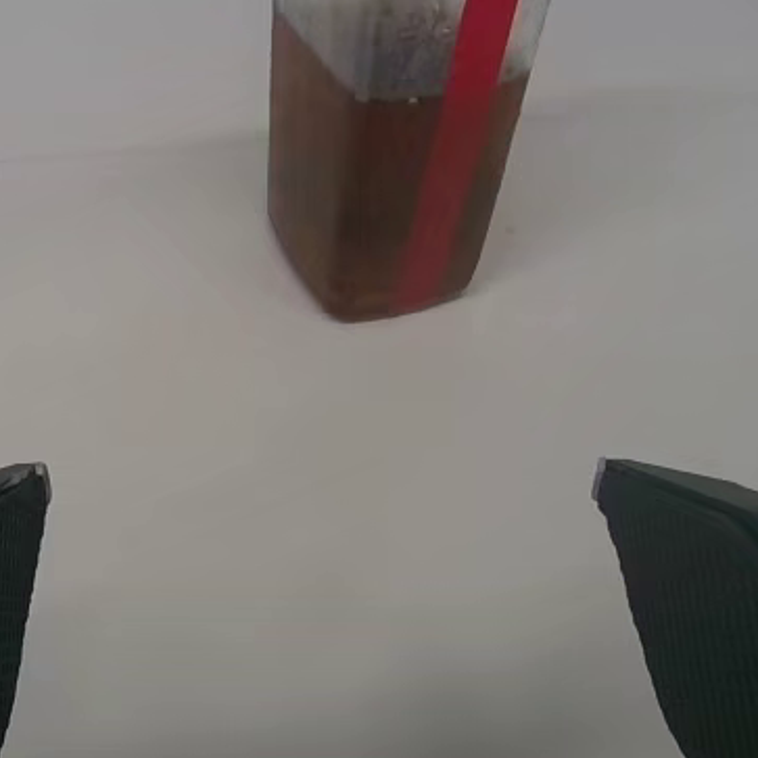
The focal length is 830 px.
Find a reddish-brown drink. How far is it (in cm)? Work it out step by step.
Position in the image: (366, 195)
Opposite edges: (271, 113), (519, 118)
Span in the image = √((519 − 271)² + (118 − 113)²) = 248 px
Actual span ≈ 5.5 cm
Distance = focal length × actual span ÷ span in the image = 830 × 5.5 ÷ 248 = 18.4 cm
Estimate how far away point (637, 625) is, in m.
0.093
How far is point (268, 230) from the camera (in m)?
0.220
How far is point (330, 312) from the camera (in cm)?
19.5
